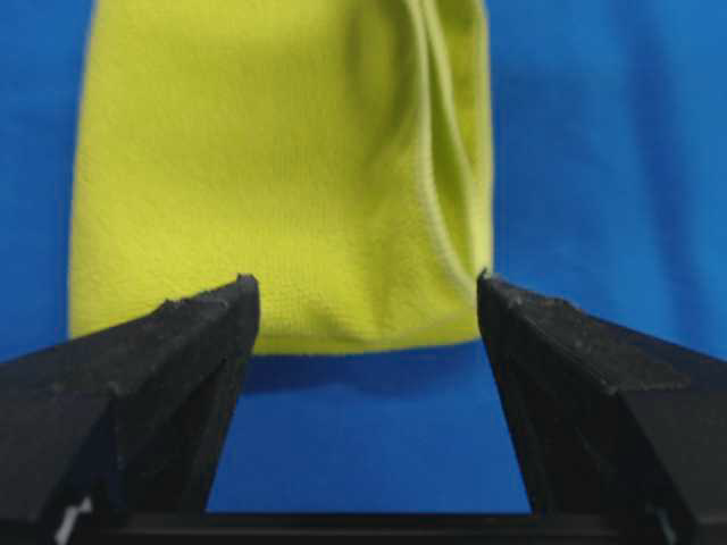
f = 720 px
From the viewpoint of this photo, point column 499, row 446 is 23.7 cm away.
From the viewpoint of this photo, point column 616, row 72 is 26.8 cm away.
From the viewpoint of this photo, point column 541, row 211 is 25.6 cm away.
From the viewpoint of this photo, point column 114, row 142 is 25.0 cm away.
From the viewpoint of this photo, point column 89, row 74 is 25.7 cm away.
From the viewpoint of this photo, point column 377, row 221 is 23.3 cm away.
